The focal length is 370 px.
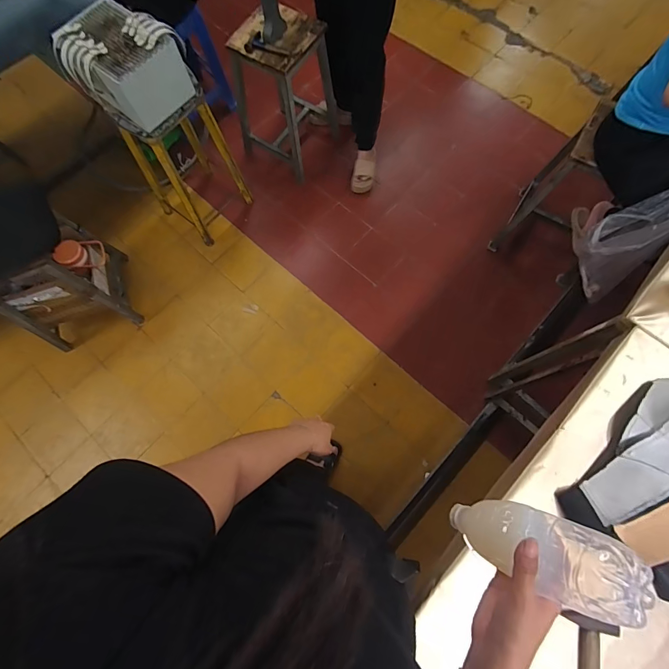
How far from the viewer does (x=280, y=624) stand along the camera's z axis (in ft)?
0.60

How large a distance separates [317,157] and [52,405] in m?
1.48

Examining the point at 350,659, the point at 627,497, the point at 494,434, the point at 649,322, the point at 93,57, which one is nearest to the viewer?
the point at 350,659

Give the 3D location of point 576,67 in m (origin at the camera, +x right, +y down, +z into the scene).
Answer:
(1.185, -1.316, 1.826)

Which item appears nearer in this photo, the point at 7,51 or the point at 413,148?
the point at 7,51

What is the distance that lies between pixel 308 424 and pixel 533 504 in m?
0.41

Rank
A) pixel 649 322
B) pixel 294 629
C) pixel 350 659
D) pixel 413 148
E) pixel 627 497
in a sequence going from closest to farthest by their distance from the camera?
pixel 294 629 → pixel 350 659 → pixel 627 497 → pixel 649 322 → pixel 413 148

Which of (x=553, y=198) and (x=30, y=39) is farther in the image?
(x=553, y=198)

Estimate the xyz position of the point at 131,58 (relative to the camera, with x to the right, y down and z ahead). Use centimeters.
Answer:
(-54.1, -73.6, 95.7)

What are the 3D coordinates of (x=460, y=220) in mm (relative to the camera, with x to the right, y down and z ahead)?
(532, -487, 1568)

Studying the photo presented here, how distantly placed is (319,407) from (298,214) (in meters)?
0.83

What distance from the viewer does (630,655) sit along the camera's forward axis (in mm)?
557

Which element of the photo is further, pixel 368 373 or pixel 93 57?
pixel 368 373

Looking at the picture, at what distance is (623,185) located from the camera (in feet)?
3.52

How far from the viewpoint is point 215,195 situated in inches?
68.11

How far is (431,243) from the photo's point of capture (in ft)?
5.17

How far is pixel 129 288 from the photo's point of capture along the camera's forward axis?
1.50 m

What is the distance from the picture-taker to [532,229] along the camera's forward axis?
4.945ft

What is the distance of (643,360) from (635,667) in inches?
19.02

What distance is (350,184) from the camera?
5.355 feet

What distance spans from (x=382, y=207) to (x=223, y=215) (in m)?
0.70

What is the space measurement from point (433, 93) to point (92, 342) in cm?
194.4

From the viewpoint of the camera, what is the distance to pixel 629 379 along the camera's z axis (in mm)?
684
